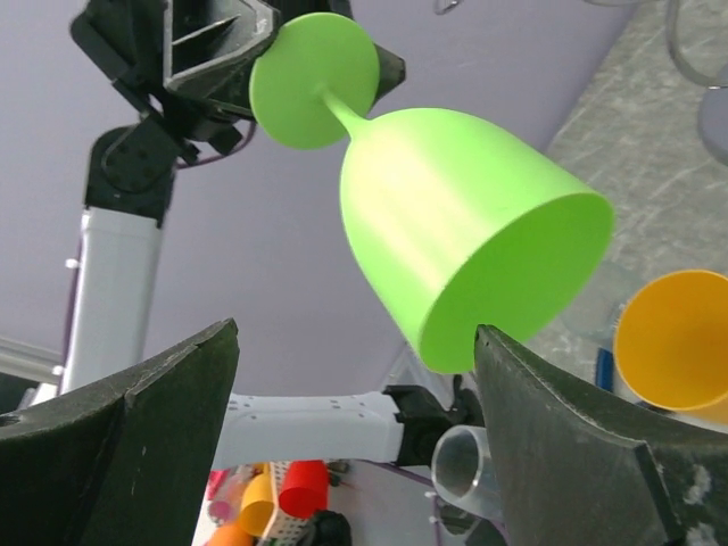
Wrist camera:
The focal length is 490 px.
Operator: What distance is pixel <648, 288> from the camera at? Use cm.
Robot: It's 30.8 centimeters away.
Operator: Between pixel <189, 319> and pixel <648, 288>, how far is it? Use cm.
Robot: Around 64.2 centimeters, point to point.
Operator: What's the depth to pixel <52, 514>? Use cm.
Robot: Somewhere near 6.6 centimeters.
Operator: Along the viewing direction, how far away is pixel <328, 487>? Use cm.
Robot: 86.1 centimeters, roughly.
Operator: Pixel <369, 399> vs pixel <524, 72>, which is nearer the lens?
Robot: Pixel <369, 399> is closer.
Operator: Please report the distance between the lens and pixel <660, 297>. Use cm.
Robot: About 30.9 centimeters from the camera.
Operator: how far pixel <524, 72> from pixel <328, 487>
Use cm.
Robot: Straight line: 74.3 centimeters.
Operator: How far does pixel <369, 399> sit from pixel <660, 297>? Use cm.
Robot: Around 31.2 centimeters.
